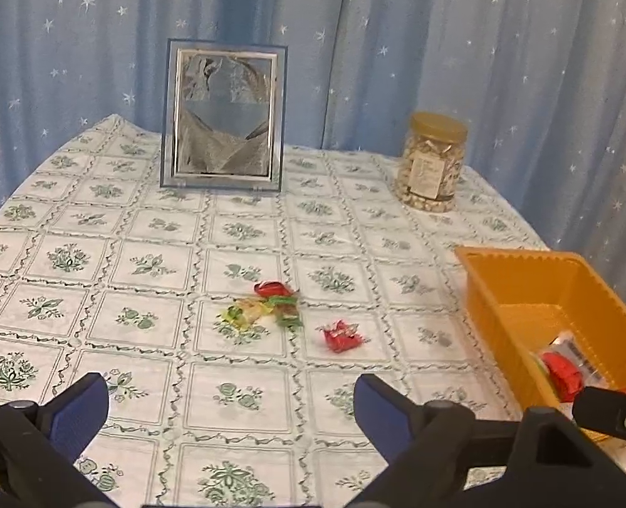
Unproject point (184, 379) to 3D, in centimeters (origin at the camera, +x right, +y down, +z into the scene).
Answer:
(-10.6, 10.6, 37.3)

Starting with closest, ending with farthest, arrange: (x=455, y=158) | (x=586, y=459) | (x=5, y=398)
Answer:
(x=586, y=459) < (x=5, y=398) < (x=455, y=158)

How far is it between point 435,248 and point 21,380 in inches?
20.55

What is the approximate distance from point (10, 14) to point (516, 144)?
45.68 inches

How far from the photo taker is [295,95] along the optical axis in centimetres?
85.4

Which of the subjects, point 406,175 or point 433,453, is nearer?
point 433,453

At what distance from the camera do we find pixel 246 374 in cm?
39.0

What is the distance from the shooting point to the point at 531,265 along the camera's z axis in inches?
21.06

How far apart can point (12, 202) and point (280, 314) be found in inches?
16.29

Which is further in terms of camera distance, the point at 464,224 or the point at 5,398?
the point at 464,224

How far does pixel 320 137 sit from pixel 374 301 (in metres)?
0.493

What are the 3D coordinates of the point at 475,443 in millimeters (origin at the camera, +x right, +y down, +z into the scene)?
(36, 39, 90)

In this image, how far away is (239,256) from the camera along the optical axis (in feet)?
1.762

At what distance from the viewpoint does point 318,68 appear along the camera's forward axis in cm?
83.5

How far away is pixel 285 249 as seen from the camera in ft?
1.851

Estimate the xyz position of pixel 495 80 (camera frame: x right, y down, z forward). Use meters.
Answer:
(0.431, -0.391, 0.965)

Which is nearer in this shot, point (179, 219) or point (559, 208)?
point (179, 219)

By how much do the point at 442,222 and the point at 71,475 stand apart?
68.5 cm

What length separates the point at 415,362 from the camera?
1.443ft

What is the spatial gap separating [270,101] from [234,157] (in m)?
0.097

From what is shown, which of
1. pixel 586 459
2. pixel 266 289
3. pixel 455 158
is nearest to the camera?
pixel 586 459

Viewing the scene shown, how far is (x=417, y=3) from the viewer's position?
0.844 m

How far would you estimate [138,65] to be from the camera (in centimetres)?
80.3
